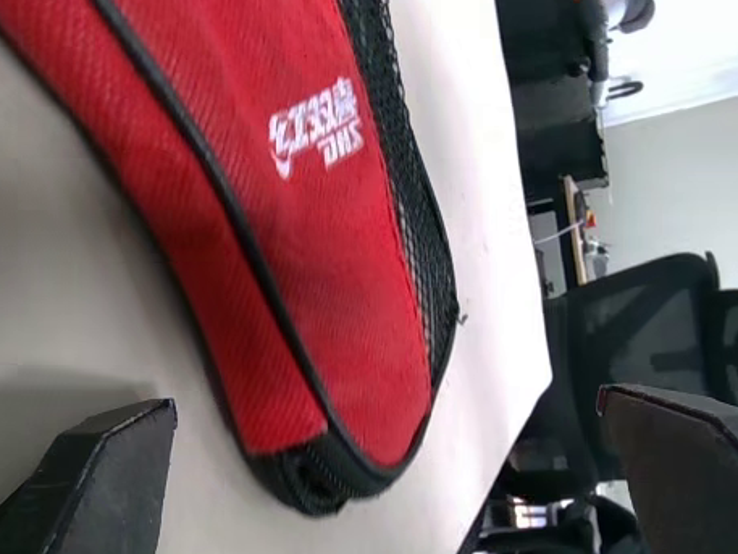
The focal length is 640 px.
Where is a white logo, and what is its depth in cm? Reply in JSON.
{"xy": [325, 120], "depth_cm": 12.9}
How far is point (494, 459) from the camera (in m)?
0.356
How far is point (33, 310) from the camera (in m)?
0.087
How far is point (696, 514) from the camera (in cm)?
7.9
